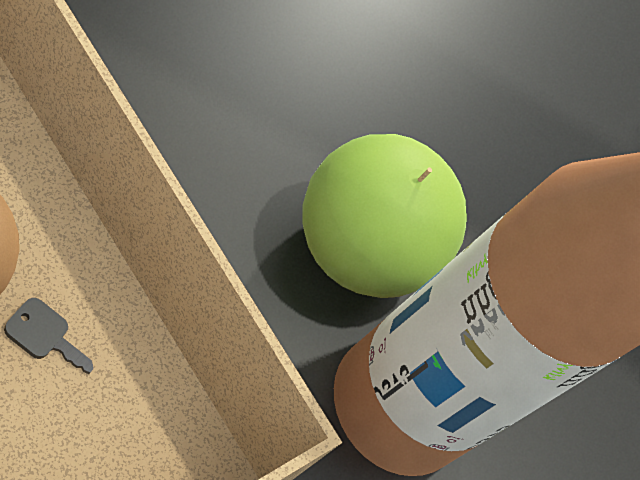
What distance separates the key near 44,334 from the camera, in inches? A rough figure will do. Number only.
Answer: 24
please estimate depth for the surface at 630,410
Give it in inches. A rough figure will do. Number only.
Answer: 29
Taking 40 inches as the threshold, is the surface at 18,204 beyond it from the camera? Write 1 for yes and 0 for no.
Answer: 0
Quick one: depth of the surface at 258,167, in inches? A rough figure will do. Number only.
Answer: 28
